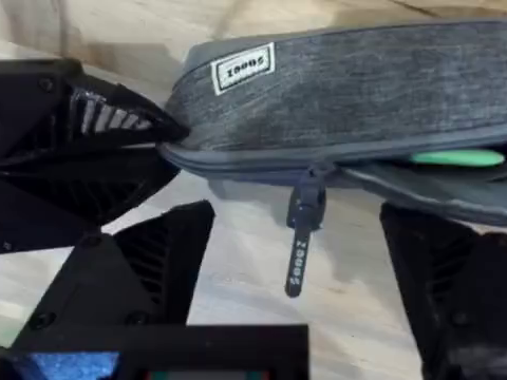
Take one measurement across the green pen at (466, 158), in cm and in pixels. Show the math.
Real size ≈ 5.4 cm
Edge pixels: (409, 158), (504, 158)
Size in the image = 504 - 409 = 95 px
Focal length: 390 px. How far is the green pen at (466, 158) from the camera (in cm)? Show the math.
Distance from the camera = focal length · real size / size in the image = 390 · 5.4 / 95 = 22.2 cm
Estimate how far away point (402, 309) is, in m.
0.312
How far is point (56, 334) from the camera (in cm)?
9.9
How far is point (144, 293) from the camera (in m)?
0.118
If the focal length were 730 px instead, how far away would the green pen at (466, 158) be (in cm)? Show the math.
Distance from the camera = focal length · real size / size in the image = 730 · 5.4 / 95 = 41.5 cm
